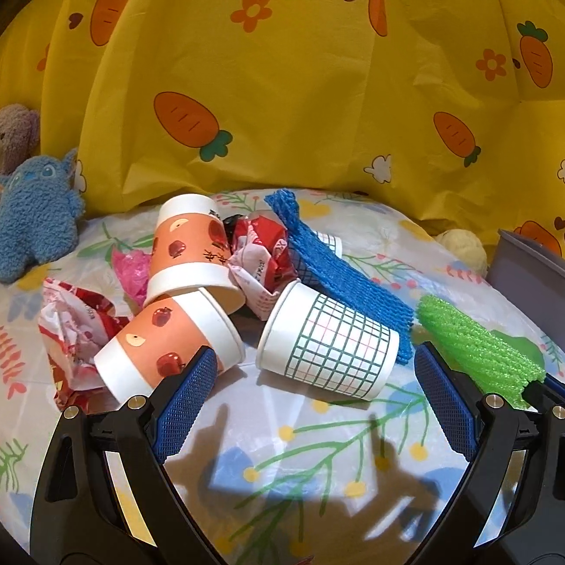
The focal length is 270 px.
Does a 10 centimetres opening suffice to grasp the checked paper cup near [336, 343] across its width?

yep

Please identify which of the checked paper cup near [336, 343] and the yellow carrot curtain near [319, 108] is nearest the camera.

the checked paper cup

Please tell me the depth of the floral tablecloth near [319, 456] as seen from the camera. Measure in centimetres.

approximately 13.1 centimetres

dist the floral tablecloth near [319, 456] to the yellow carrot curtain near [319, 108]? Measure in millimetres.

approximately 429 millimetres

